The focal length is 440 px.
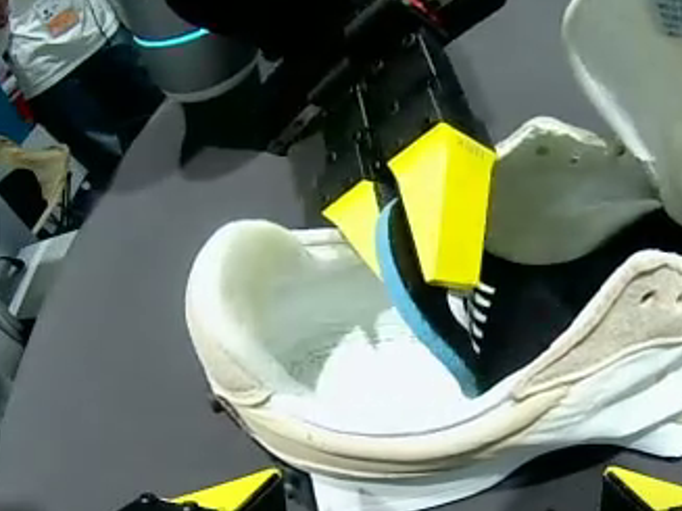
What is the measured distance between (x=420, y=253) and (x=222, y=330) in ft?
0.174

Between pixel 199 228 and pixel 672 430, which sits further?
pixel 199 228

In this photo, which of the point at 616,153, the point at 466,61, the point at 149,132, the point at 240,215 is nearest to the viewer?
the point at 616,153

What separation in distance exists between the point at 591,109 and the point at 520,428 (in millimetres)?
291

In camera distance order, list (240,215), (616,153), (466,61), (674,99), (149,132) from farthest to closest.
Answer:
(149,132) > (466,61) > (240,215) > (616,153) > (674,99)

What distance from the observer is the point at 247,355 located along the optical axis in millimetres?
108

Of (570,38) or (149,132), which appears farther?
(149,132)

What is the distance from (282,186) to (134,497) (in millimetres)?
226

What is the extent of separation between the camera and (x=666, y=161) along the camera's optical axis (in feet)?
0.363

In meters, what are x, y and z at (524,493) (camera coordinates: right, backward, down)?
(0.071, -0.149, 0.096)

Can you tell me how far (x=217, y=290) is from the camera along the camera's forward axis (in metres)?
0.109

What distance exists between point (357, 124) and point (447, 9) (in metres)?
0.054

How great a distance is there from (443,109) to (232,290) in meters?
0.072

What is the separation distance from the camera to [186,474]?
0.201 m

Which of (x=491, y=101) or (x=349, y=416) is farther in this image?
(x=491, y=101)

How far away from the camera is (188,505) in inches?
2.99

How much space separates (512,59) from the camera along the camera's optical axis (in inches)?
14.35

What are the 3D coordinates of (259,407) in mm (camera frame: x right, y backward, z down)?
(-22, -110, 38)

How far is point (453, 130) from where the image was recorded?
0.109 metres

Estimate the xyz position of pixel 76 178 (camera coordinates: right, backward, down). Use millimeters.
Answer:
(-1420, -2019, -446)

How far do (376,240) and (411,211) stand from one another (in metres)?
0.012

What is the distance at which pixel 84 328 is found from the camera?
299 mm

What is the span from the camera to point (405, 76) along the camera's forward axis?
0.127 meters
